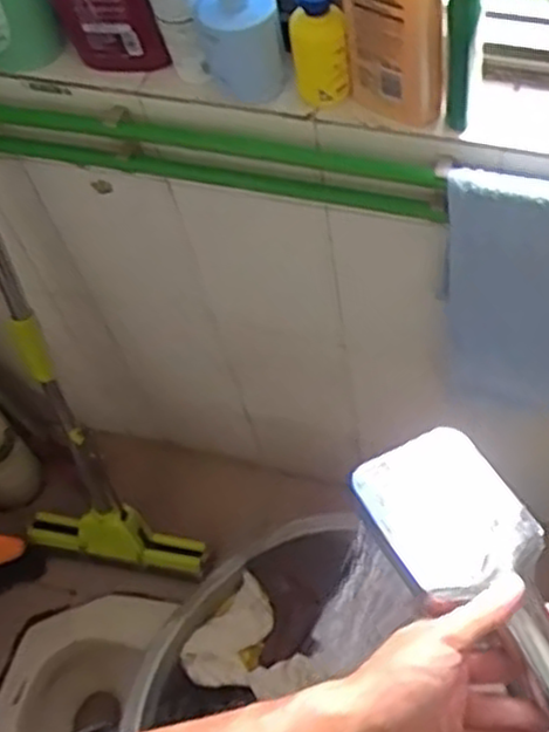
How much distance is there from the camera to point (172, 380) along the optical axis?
1.49m

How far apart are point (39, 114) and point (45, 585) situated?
0.97 metres

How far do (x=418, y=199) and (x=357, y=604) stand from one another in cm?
42.0

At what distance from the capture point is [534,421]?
1143 millimetres

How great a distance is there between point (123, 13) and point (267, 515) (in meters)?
1.04

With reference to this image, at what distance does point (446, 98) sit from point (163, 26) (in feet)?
0.99

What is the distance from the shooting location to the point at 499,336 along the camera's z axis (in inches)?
40.32

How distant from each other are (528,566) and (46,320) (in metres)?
1.02

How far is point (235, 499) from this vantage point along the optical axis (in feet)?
5.48

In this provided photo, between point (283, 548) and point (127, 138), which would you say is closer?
point (127, 138)

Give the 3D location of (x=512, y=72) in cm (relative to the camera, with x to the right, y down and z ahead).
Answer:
(24.5, -30.5, 81.3)

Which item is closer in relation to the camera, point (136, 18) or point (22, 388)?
point (136, 18)

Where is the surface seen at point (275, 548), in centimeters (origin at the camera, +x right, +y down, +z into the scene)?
(1.0, 30.1, 145.9)

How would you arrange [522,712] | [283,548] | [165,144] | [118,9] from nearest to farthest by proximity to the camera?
[522,712] < [118,9] < [165,144] < [283,548]

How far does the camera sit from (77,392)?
60.74 inches

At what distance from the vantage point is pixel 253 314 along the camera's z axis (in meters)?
1.32

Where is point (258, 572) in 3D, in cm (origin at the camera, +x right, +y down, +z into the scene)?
(-1.8, 33.6, 145.2)

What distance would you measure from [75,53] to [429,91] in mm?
403

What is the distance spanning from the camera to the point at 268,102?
0.89 metres

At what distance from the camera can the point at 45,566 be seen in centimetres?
164.6

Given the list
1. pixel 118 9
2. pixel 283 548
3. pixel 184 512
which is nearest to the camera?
pixel 118 9

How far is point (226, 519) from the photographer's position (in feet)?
5.57

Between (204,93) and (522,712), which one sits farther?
(204,93)
